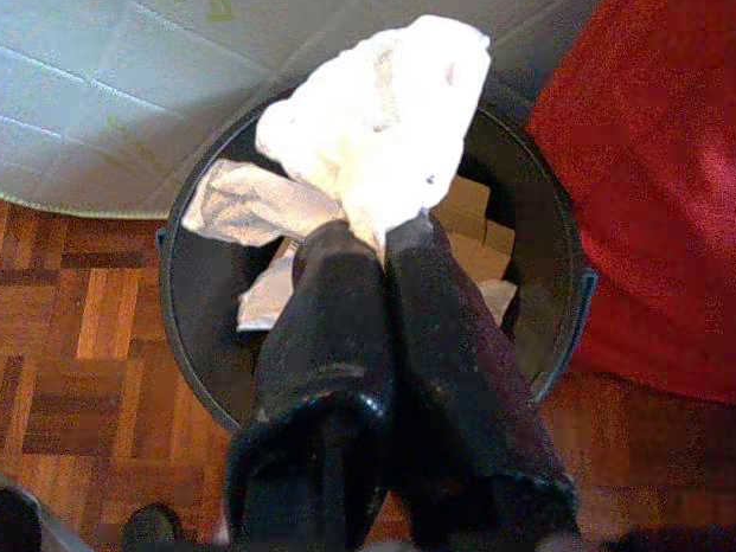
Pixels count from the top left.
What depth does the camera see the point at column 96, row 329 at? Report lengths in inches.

26.0

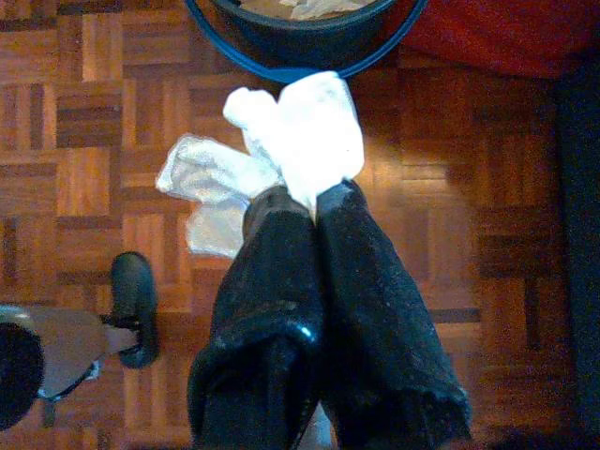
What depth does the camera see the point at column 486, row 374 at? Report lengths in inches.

25.7

